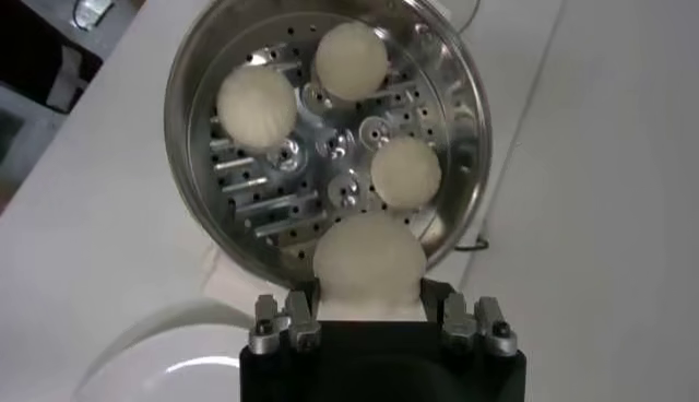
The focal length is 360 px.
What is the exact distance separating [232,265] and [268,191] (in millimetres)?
91

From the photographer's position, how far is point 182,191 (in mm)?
274

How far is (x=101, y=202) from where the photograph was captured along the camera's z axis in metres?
0.447

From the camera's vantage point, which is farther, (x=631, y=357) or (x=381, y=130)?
(x=631, y=357)

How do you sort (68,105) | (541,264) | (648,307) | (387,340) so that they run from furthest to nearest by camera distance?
(68,105)
(648,307)
(541,264)
(387,340)

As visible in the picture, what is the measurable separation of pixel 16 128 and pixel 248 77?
34.56 inches

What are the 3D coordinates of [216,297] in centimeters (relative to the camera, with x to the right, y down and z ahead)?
(-11.4, 7.7, 30.1)

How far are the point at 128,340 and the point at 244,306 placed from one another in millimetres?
239

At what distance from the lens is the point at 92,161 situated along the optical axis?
45.0 centimetres

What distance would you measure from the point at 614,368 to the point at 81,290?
83.6 centimetres

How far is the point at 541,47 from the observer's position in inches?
26.01

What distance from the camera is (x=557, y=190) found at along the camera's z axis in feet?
2.098

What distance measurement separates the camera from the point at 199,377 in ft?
1.485

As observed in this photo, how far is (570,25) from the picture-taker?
0.687 m

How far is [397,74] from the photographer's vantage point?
408mm

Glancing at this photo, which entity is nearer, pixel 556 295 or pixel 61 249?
pixel 61 249

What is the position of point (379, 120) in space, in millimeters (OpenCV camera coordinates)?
(29, -93, 401)

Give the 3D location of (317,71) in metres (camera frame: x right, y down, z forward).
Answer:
(-0.038, -0.138, 0.373)

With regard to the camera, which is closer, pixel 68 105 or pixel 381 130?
pixel 381 130

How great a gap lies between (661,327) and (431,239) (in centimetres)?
61.5

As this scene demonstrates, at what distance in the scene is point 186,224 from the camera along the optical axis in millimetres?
472

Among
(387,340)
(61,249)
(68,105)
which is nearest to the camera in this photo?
(387,340)

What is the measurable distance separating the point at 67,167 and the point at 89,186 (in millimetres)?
33
